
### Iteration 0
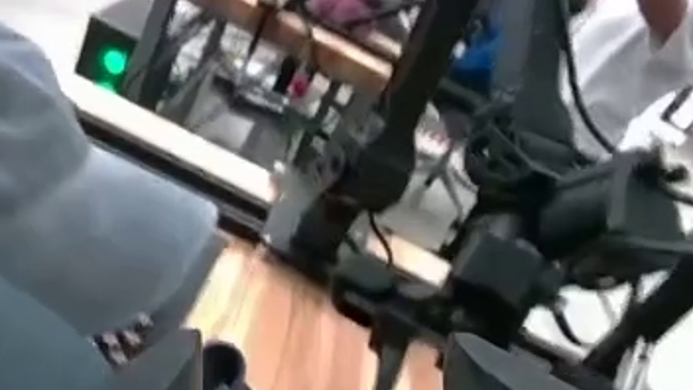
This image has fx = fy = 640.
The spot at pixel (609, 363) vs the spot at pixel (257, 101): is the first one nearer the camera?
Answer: yes
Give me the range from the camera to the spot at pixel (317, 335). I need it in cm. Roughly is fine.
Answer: 64 cm

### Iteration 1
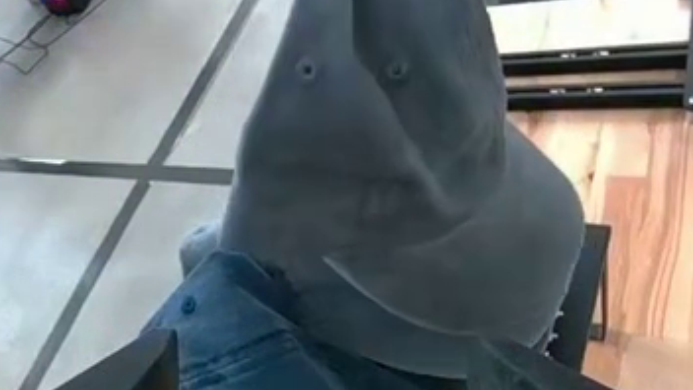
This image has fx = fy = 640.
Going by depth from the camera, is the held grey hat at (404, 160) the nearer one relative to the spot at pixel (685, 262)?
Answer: yes
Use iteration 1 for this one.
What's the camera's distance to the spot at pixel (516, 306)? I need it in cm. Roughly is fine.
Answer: 34 cm
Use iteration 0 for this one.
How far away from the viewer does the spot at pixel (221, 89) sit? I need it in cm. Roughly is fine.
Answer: 294 cm
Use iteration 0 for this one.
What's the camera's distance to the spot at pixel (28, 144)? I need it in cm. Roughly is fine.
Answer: 29 cm
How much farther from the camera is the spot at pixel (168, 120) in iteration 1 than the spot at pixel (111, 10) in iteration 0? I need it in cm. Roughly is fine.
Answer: 35 cm
